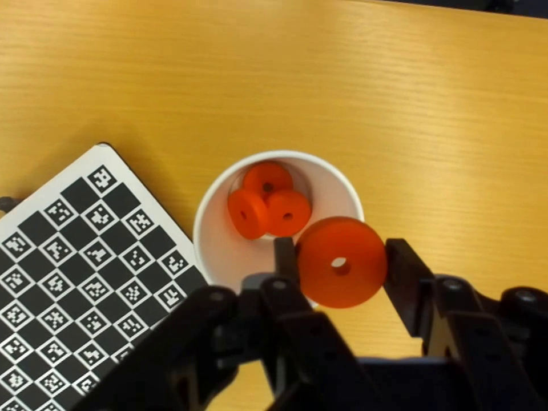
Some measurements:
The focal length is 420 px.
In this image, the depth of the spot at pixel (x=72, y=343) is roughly 12.6 inches.
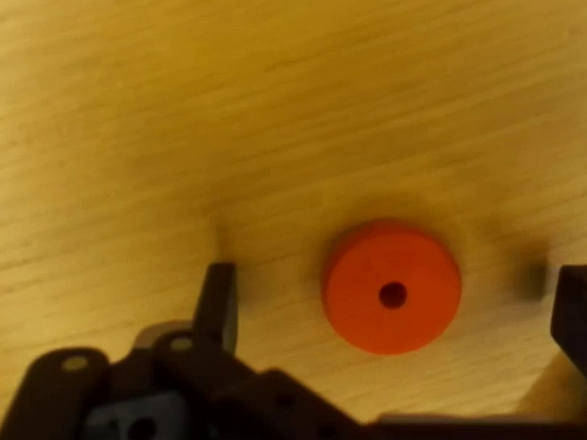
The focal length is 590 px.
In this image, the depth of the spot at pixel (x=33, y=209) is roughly 6.1 inches.
